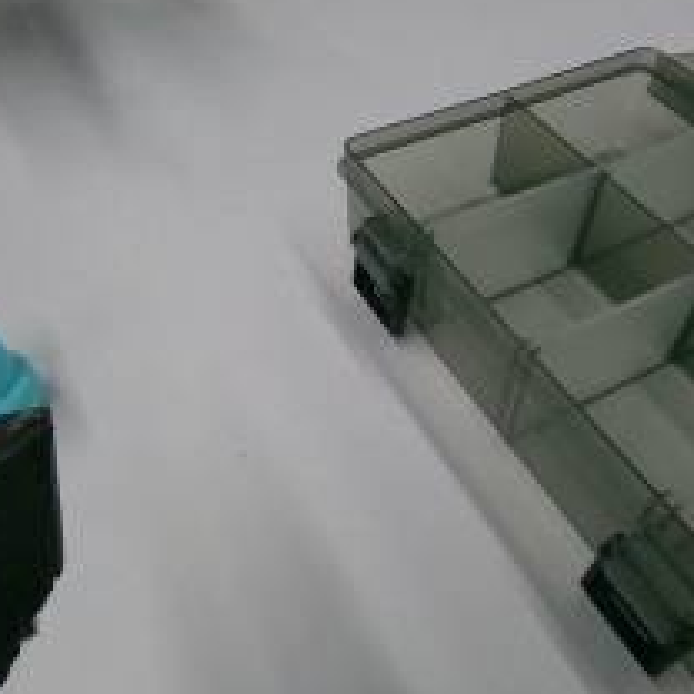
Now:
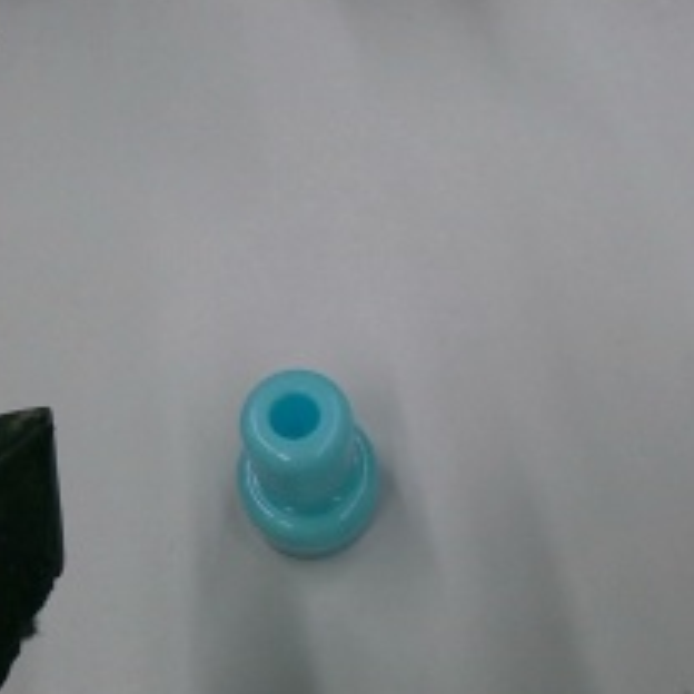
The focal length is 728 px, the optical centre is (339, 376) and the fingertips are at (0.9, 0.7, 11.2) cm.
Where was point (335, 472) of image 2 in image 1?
out of view
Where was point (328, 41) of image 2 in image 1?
[1, 148]
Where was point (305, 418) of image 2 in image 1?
out of view
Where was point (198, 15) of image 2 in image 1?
out of view
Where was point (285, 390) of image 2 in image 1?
out of view
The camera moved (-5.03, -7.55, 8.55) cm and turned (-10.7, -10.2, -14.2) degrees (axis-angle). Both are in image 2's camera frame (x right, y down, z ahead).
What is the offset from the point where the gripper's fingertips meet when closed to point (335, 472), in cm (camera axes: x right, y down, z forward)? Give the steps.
Same point in image 1: out of view, so can't triangulate
Estimated depth: about 11.9 cm
Right of the camera = (x - centre x) * depth / focal length = (335 - 339) * 11.9 / 728 = -0.1 cm
Down from the camera = (y - centre y) * depth / focal length = (472 - 376) * 11.9 / 728 = 1.6 cm
Offset = (right, down, depth) - fingertips = (-0.1, 1.6, 11.9) - (0.9, 0.7, 11.2) = (-1.0, 0.9, 0.7) cm
If I closed now, would that point be between the fingertips? maybe
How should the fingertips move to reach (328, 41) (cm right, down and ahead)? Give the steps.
Same point in image 1: (1, 148)
Lens distortion: small
With the camera's turn undone = (1, 148) rotated by (10.7, 10.2, 14.2) degrees = (208, -57)
Parallax in x = 208 - 328 = -120 px
Pixels from centre = 208 - 339 = -131 px
Depth = (focal length * move right - pixels from centre * move ahead) / parallax = (728 * (-5.03) - (-131) * 8.55) / (-120) = (-3661.84 - (-1120.05)) / (-120) = -2541.79 / (-120) = 21.2 cm
Right of the camera = (x - centre x) * depth / focal length = (328 - 339) * 21.2 / 728 = -0.3 cm
Down from the camera = (y - centre y) * depth / focal length = (41 - 376) * 21.2 / 728 = -9.8 cm
Offset = (right, down, depth) - fingertips = (-0.3, -9.8, 21.2) - (0.9, 0.7, 11.2) = (-1.2, -10.5, 10.0) cm
If I closed now, would that point be between the fingertips? no
